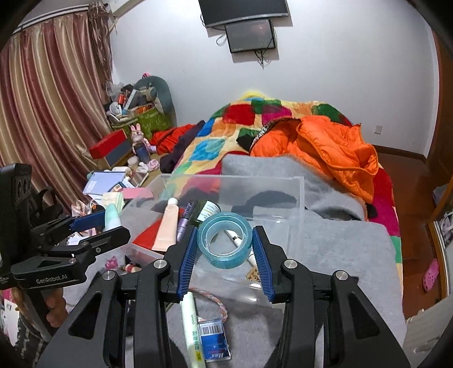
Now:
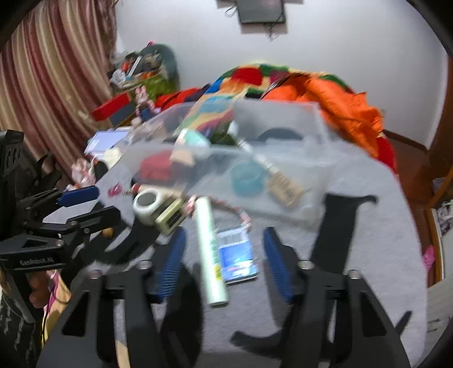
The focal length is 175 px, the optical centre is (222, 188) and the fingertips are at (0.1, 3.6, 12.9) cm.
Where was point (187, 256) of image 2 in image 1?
[176, 337]
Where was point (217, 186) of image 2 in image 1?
[201, 276]
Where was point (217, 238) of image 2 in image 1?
[199, 328]
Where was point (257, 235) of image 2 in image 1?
[234, 324]
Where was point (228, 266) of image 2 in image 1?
[207, 350]
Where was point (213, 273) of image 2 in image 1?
[195, 355]
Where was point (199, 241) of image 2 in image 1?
[184, 329]
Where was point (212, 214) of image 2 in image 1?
[194, 308]
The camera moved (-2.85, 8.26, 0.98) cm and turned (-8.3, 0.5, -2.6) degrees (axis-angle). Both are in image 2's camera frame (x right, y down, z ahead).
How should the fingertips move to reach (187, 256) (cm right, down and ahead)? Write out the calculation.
In image 1: (176, 337)
Lens distortion: too large to triangulate
Estimated depth ≈ 15.3 cm
Right of the camera ≈ -3.3 cm
Down from the camera ≈ 6.4 cm
Offset = (right, down, depth) − fingertips = (-3.3, 6.4, 15.3) − (0.1, 3.6, 12.9) = (-3.4, 2.8, 2.4) cm
Between the fingers? no
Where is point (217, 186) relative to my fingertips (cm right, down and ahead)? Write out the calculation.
In image 1: (201, 276)
Lens distortion: too large to triangulate
Estimated depth ≈ 17.8 cm
Right of the camera = (x − centre x) × depth / focal length = (217 − 222) × 17.8 / 175 = -0.5 cm
Down from the camera = (y − centre y) × depth / focal length = (186 − 188) × 17.8 / 175 = -0.2 cm
Offset = (right, down, depth) − fingertips = (-0.5, -0.2, 17.8) − (0.1, 3.6, 12.9) = (-0.6, -3.8, 4.9) cm
Between the fingers? no
